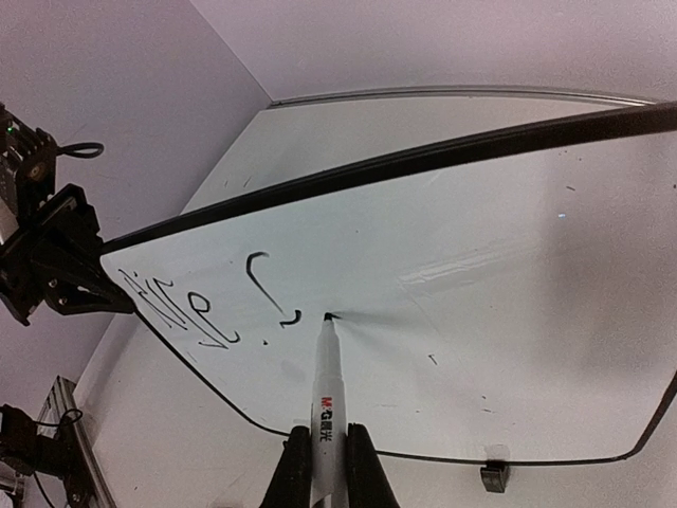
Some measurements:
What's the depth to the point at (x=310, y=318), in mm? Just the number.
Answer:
151
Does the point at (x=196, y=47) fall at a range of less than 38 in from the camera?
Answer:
Yep.
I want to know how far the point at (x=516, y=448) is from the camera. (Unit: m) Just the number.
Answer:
0.178
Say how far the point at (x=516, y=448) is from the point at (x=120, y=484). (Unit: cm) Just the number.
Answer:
48.5
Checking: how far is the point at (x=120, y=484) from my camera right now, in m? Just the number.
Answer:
0.372
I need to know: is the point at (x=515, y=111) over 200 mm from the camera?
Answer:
Yep.
